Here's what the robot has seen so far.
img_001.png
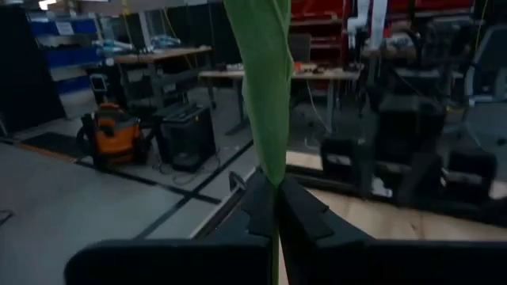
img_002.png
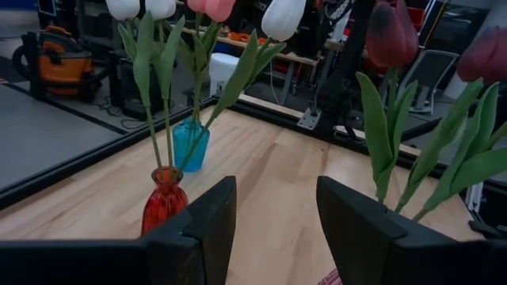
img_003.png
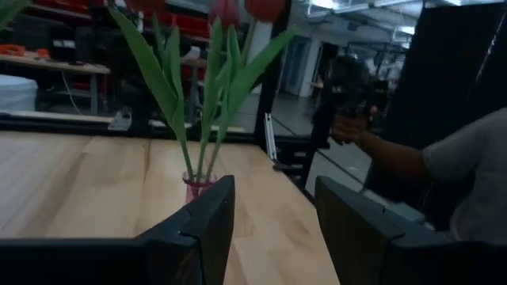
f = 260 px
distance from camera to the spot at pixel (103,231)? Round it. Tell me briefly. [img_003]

Depth: 0.4 meters.

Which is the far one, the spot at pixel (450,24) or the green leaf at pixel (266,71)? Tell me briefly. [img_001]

The spot at pixel (450,24) sits farther back.

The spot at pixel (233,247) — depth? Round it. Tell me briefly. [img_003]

Its depth is about 0.4 meters.

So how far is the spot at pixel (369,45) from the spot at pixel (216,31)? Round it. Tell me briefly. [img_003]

Around 5.6 meters.

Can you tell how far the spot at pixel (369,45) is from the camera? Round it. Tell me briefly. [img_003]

Approximately 5.0 meters.

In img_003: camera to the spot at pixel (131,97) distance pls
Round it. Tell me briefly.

The camera is 0.7 meters from the spot at pixel (131,97).

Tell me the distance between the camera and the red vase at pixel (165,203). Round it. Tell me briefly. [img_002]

0.3 meters, roughly.

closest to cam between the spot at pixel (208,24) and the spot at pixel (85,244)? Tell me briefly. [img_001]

the spot at pixel (85,244)

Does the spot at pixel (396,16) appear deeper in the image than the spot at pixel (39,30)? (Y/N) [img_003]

Y

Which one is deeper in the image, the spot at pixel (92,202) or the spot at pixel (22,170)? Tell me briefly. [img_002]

the spot at pixel (22,170)

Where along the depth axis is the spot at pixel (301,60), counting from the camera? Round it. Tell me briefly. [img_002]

The spot at pixel (301,60) sits about 2.6 meters away.

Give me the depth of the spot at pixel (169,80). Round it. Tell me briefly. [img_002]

Somewhere near 0.3 meters.

